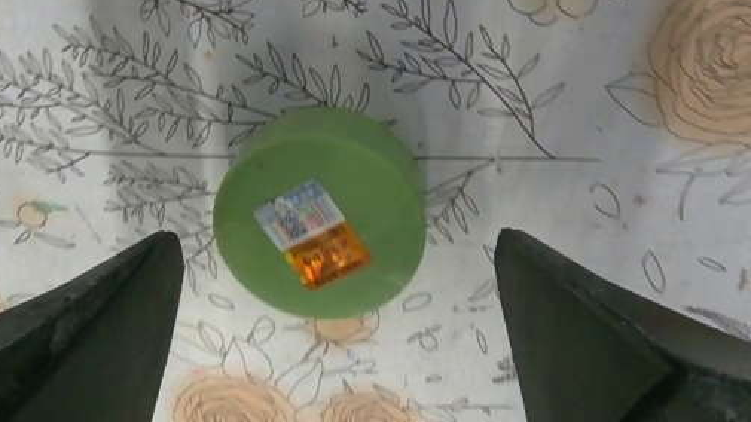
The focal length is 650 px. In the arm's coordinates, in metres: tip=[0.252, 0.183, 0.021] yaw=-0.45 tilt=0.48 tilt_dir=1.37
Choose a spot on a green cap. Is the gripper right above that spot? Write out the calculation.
Green cap: pixel (318, 211)
Where the gripper would land: (337, 246)
Gap right in the picture: about -0.004 m
Gap up in the picture: about 0.009 m
Picture right, in the arm's axes = (cos(yaw), sin(yaw)) = (cos(-0.45), sin(-0.45)) = (0.900, -0.435)
Picture up, in the arm's axes = (-sin(yaw), cos(yaw)) = (0.435, 0.900)
Move = gap right * picture right + gap up * picture up = -0.004 * (0.900, -0.435) + 0.009 * (0.435, 0.900) = (0.000, 0.010) m
Target = tip + move = (0.252, 0.183) + (0.000, 0.010) = (0.252, 0.193) m
Length of the move = sqrt(0.000^2 + 0.010^2) = 0.010 m
Lined up (within 0.02 m)? 0.010 < 0.02, so yes
